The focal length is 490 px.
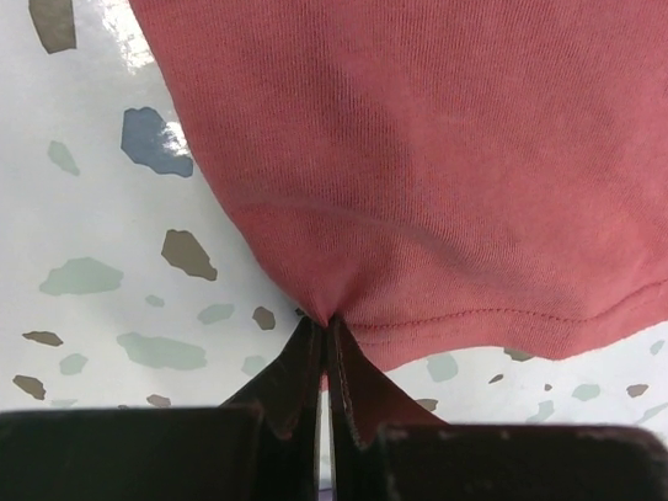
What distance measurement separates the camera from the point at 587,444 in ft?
0.11

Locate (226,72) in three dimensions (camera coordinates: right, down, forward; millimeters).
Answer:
(-22, -36, 99)

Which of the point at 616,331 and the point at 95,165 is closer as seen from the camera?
the point at 95,165

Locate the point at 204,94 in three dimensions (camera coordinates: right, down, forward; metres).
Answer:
(-0.027, -0.032, 0.101)

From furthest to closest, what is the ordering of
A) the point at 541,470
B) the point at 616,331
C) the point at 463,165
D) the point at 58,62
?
1. the point at 616,331
2. the point at 463,165
3. the point at 58,62
4. the point at 541,470

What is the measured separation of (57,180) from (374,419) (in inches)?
3.49

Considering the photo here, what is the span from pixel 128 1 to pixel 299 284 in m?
0.08

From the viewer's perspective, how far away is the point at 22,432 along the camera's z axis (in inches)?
1.28

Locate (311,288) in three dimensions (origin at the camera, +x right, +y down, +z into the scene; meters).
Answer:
(-0.006, 0.011, 0.134)

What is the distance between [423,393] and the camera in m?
0.18

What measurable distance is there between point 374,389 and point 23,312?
10.3cm

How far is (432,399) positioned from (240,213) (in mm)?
111

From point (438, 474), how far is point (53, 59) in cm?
10.2

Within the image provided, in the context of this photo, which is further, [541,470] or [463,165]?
[463,165]

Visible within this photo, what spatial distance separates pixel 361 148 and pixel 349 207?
0.051 feet

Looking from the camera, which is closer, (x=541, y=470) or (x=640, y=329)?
(x=541, y=470)

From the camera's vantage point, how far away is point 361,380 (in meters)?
0.09

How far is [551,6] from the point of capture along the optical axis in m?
0.10

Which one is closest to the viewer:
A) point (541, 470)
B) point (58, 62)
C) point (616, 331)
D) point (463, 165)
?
point (541, 470)

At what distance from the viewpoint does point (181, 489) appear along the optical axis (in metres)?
0.03

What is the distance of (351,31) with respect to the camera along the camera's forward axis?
97 mm

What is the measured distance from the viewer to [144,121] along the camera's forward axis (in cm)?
10.4

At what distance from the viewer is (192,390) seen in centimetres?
16.3
